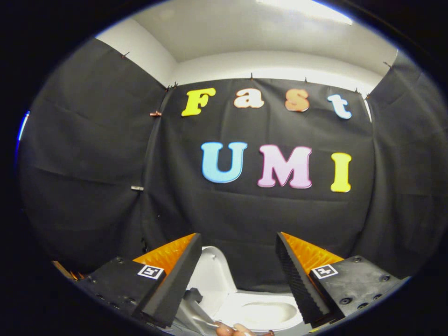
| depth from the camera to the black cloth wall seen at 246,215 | 83.9 cm |
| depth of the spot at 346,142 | 83.5 cm |
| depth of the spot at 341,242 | 65.5 cm |
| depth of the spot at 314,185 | 80.2 cm |
